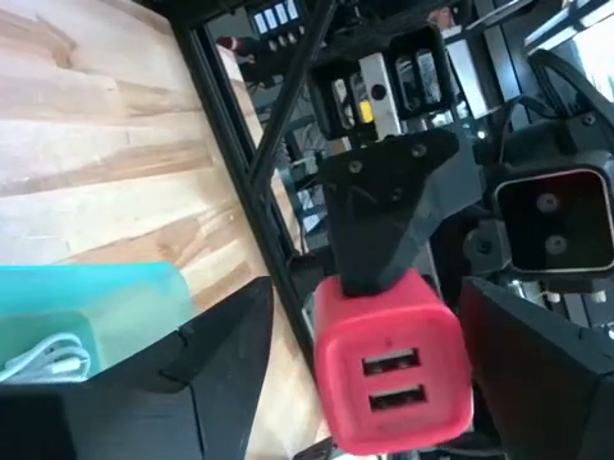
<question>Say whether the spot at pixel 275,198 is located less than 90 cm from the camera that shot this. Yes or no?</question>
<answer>yes</answer>
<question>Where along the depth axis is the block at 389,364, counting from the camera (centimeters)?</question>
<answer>9.1 cm</answer>
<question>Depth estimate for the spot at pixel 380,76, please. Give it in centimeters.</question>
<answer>16.1 cm</answer>
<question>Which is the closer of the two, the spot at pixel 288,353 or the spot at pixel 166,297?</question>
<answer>the spot at pixel 166,297</answer>
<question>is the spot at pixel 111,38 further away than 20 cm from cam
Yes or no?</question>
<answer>yes</answer>
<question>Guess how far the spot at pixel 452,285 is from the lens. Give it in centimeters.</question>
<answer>17.7 cm</answer>
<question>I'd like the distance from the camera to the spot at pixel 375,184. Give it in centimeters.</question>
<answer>14.7 cm</answer>
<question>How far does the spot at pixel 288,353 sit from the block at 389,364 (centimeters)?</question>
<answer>44.6 cm</answer>
